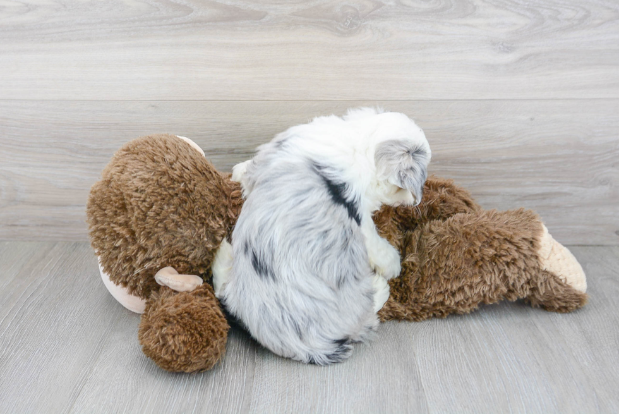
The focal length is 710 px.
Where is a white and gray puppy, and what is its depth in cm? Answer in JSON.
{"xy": [319, 231], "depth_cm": 65.4}
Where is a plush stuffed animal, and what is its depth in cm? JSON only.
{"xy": [204, 207], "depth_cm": 71.2}
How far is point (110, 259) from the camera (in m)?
0.71
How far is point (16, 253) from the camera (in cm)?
90.3
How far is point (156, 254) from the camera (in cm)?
70.4
